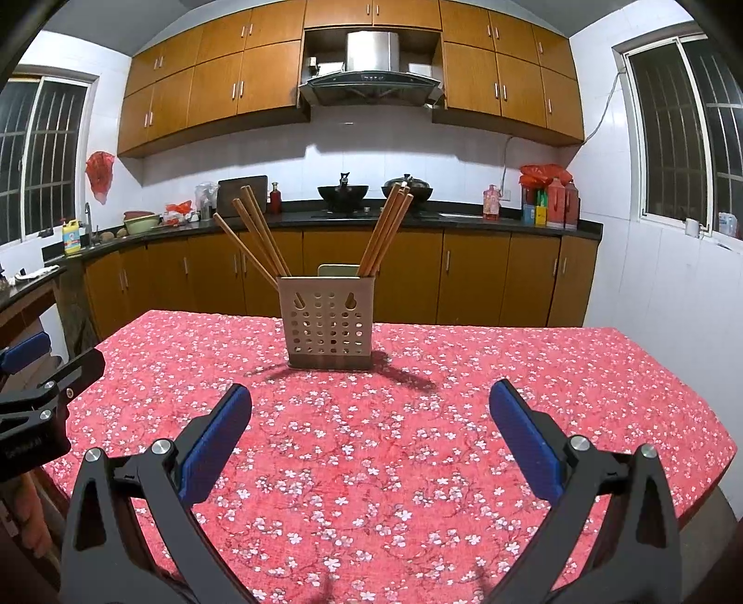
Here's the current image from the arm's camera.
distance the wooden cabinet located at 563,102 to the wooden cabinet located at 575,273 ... 127.2 centimetres
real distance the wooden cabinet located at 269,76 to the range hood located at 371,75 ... 65.9 centimetres
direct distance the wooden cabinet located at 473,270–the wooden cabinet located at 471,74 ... 130.0 centimetres
